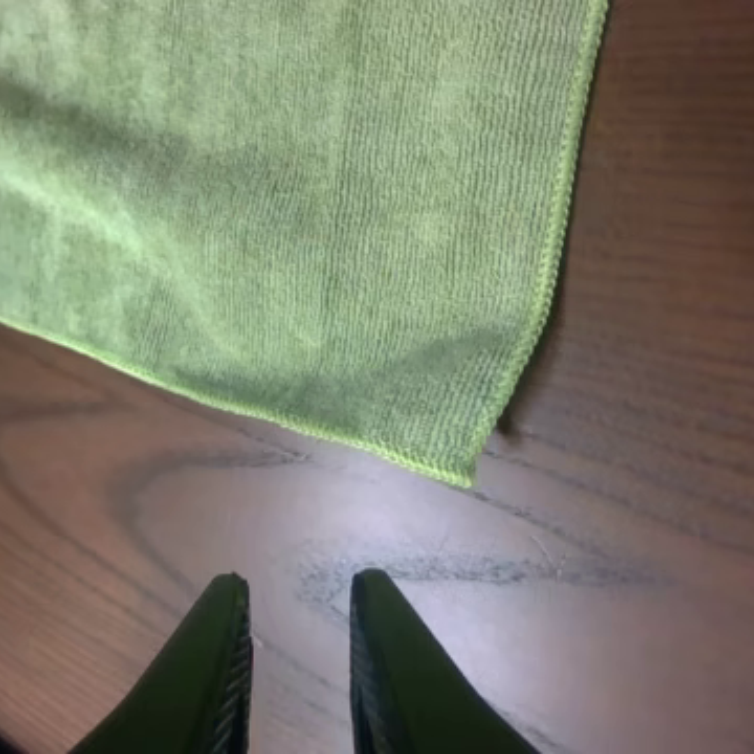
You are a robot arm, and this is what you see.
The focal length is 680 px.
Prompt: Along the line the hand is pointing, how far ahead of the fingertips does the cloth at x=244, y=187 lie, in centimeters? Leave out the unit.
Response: 16.3

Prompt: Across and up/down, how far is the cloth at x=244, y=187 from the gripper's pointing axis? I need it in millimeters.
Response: left: 17 / up: 33

